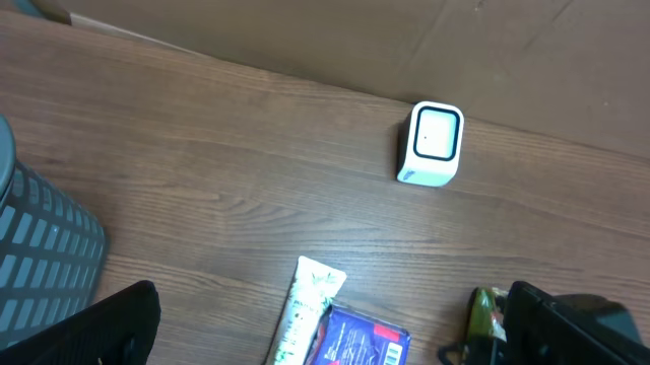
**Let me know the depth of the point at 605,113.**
Roughly 57.5cm.

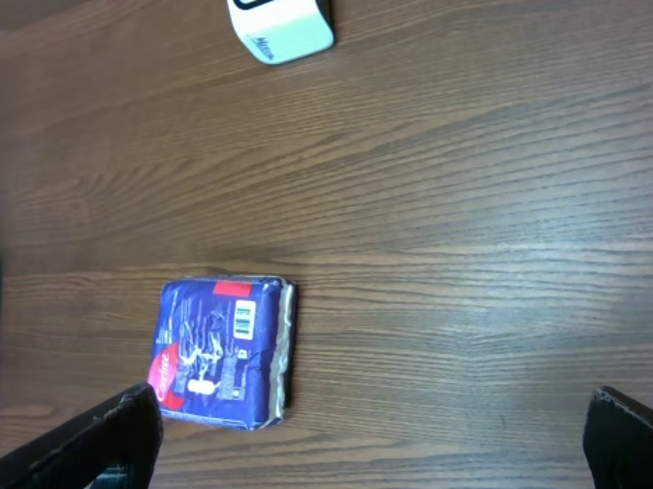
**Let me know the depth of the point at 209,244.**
Roughly 50.3cm.

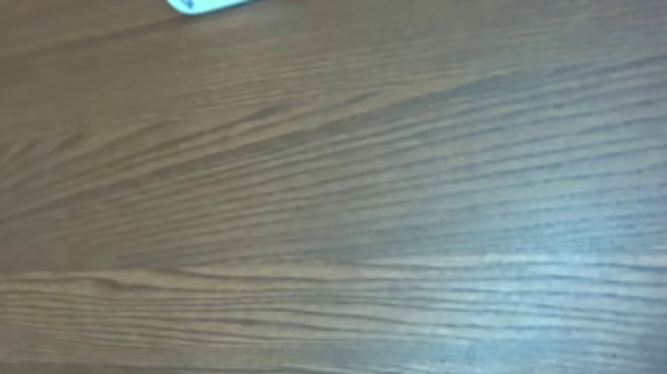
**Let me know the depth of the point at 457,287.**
Roughly 40.4cm.

